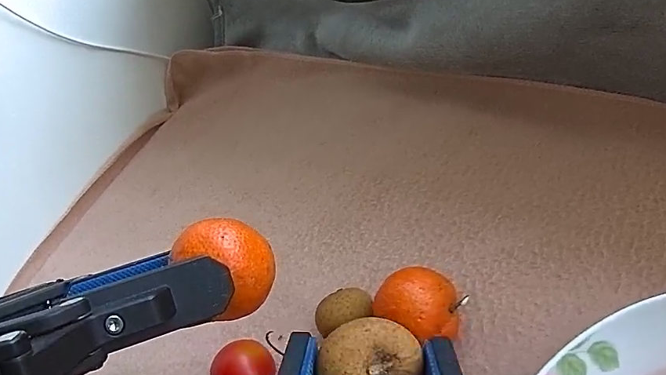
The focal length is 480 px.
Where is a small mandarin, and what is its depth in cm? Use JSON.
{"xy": [417, 303], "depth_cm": 19.4}
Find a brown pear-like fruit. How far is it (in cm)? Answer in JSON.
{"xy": [370, 366], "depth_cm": 10.8}
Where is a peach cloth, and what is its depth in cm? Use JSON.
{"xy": [517, 171], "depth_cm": 26.3}
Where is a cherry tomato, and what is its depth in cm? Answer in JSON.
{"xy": [241, 368], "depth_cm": 21.6}
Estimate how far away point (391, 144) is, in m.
0.31
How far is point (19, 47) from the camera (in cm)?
31.0
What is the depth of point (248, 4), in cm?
40.1
